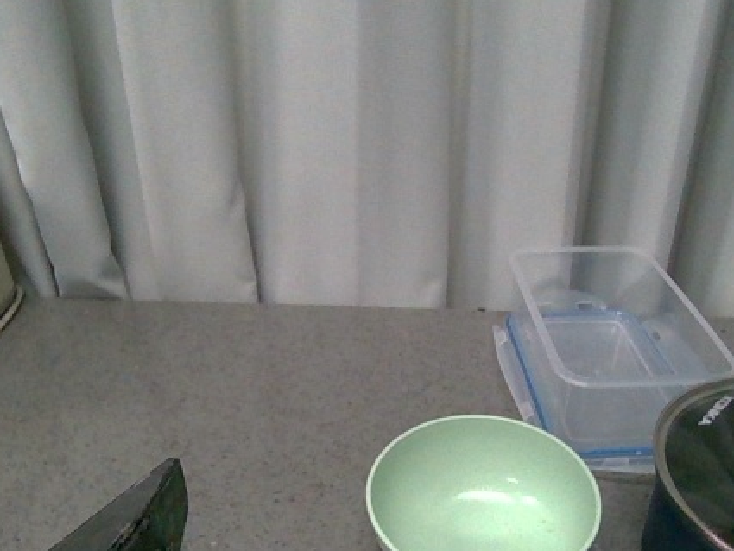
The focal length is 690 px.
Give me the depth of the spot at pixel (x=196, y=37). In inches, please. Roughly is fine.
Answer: 23
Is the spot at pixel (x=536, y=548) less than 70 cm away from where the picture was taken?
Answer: Yes.
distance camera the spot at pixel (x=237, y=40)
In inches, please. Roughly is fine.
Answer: 23
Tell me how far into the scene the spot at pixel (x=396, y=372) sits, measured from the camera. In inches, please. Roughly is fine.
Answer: 23
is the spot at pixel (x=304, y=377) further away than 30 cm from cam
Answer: Yes.
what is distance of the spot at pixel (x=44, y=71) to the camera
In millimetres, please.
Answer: 591
